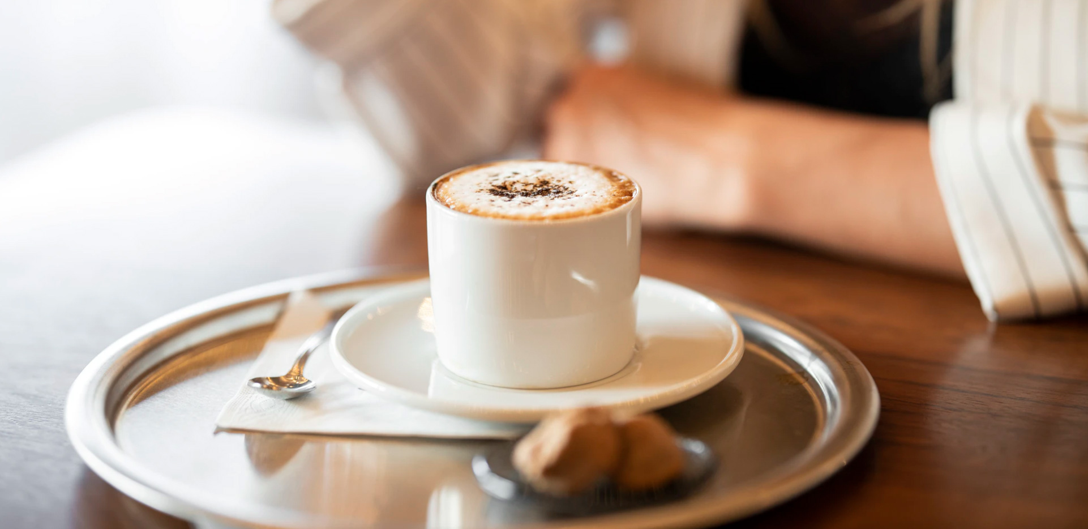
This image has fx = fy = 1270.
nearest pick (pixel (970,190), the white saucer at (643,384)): white saucer at (643,384)
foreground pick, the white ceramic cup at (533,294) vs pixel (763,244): white ceramic cup at (533,294)
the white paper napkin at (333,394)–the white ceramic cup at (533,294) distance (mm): 84
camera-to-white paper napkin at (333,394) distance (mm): 466
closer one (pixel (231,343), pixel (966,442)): pixel (966,442)
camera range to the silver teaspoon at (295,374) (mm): 480
